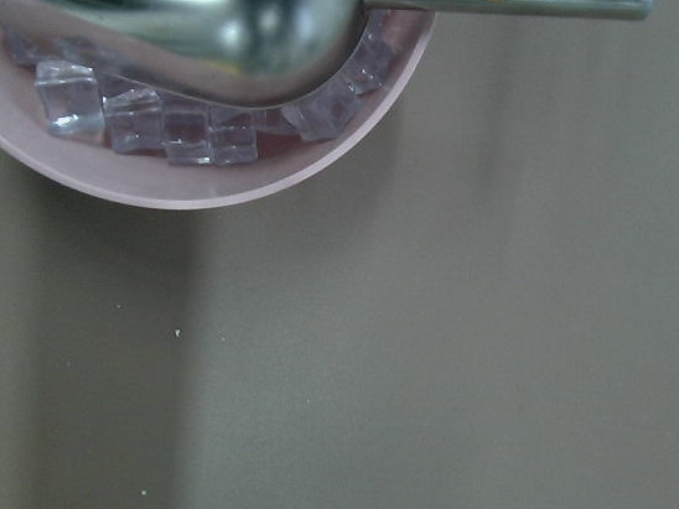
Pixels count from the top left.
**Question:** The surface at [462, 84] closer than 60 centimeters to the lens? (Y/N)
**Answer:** Y

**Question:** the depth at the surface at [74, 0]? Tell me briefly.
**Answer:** The depth at the surface at [74, 0] is 20.9 centimeters.

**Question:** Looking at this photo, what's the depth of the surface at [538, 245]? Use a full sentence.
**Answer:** The estimated depth of the surface at [538, 245] from the camera is 32.5 centimeters.

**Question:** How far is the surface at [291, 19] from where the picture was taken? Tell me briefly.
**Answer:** The surface at [291, 19] sits 20.0 centimeters from the camera.

